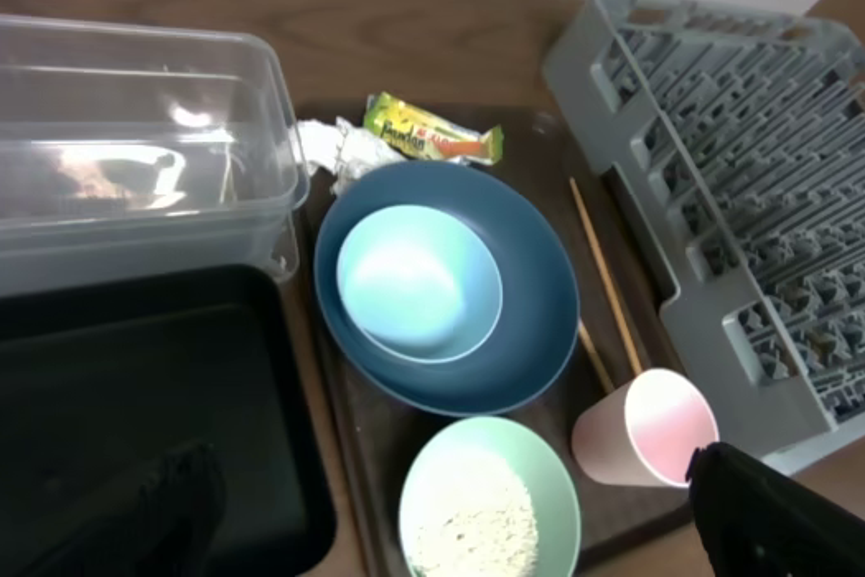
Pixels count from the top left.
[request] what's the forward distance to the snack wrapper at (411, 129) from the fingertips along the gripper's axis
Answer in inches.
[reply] Close to 16.2 in.
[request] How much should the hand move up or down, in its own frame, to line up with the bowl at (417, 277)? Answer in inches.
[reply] It's 4.3 in down.
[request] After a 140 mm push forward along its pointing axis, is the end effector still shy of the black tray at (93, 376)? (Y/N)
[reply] Y
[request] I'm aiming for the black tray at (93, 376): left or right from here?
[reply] Should be left.
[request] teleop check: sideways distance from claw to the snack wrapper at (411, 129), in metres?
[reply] For the snack wrapper at (411, 129): 0.041 m left.
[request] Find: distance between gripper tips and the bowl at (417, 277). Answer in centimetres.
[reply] About 32.4 cm.
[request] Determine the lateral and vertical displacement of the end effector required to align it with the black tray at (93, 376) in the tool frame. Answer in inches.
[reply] It's 8.6 in left and 4.7 in down.
